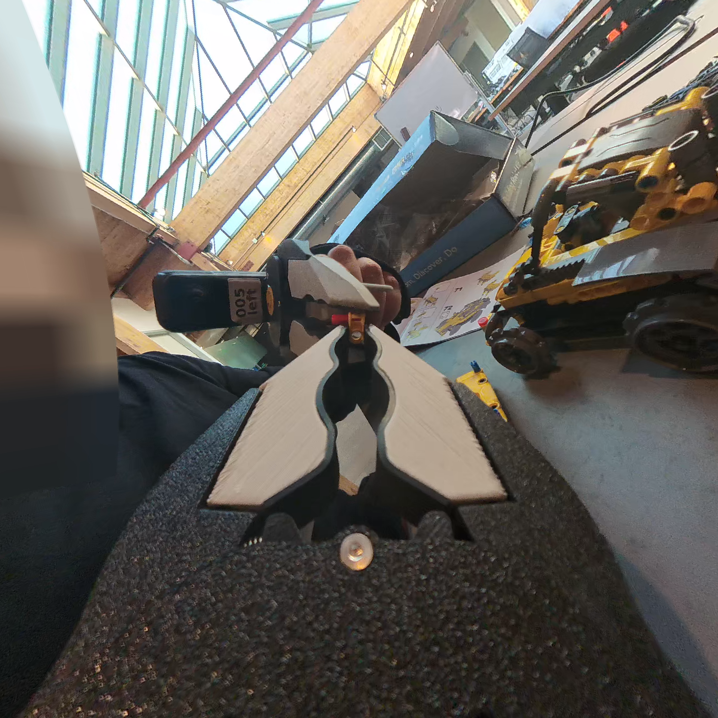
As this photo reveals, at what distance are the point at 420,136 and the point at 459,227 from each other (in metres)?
0.129

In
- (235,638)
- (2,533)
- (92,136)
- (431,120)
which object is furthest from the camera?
(92,136)

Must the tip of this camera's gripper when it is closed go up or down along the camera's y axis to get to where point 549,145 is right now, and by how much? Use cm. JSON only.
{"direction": "up", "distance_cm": 38.0}

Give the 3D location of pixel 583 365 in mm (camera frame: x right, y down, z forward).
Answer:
(132, 4, 177)

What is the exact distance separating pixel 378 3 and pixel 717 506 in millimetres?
7144

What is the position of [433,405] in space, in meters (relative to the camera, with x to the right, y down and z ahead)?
(0.022, 0.014, 0.089)

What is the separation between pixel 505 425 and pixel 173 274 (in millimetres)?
230

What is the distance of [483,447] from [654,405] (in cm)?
11.5

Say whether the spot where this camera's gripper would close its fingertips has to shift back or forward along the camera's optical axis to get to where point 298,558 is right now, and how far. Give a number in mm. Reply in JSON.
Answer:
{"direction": "back", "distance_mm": 102}

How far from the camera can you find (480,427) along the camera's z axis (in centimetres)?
8.2

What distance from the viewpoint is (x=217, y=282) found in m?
0.235

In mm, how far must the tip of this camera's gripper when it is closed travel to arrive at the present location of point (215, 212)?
5710

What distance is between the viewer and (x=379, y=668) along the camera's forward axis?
0.040m

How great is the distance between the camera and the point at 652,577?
0.326ft

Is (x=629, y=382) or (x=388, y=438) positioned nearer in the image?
(x=388, y=438)

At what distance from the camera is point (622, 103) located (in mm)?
413

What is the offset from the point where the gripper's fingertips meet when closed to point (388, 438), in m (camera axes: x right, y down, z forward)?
(0.008, 0.034, -0.076)

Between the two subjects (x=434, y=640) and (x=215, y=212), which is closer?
(x=434, y=640)

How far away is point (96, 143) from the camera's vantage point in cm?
408.6

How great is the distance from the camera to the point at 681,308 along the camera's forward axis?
0.114 metres

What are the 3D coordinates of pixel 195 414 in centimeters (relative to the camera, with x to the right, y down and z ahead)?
(-19.5, 6.6, 35.8)

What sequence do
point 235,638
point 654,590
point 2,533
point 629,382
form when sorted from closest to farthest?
point 235,638 → point 654,590 → point 629,382 → point 2,533

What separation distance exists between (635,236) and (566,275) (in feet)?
0.131

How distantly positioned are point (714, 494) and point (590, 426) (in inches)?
1.95

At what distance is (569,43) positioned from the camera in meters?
1.554

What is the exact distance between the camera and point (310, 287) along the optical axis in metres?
0.178

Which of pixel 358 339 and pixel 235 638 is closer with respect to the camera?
pixel 235 638
